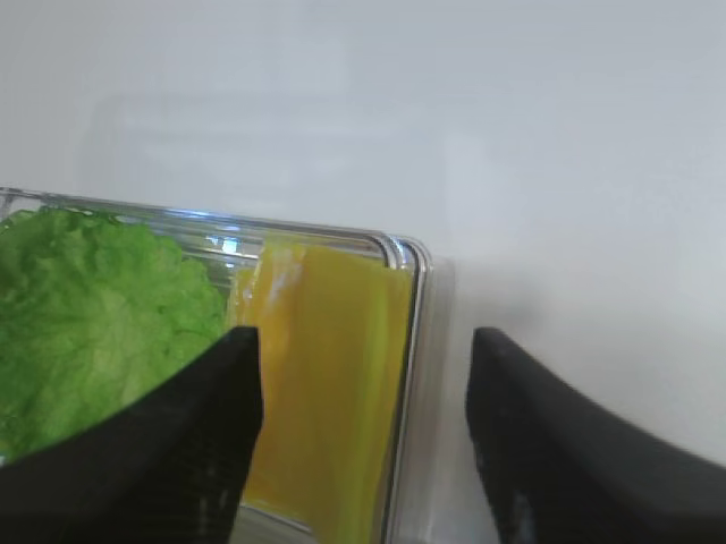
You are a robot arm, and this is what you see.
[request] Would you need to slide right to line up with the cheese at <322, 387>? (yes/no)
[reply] No
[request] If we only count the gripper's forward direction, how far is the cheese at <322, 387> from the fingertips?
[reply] About 4.3 centimetres
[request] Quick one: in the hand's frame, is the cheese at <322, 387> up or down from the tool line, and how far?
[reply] Down: 3.5 centimetres
